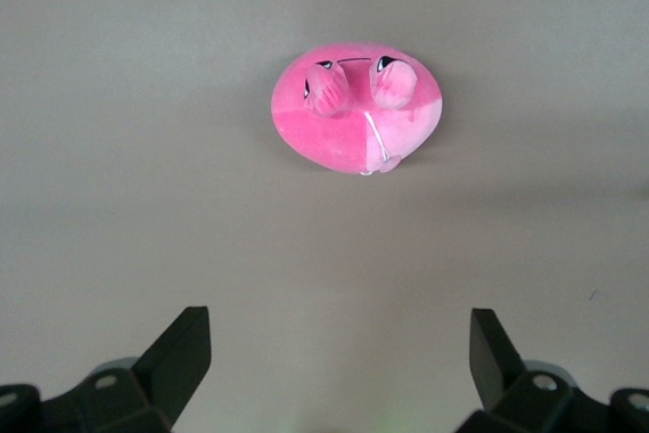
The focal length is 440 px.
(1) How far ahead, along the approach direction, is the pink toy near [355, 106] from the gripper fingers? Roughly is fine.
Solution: Still 11 in.
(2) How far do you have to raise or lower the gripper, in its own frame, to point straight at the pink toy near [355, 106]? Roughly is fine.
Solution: Move the gripper 4 in up.
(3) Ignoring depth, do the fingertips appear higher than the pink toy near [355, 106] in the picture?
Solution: No.
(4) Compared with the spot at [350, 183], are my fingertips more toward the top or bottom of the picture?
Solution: The fingertips are nearer the bottom of the picture than the spot at [350, 183].
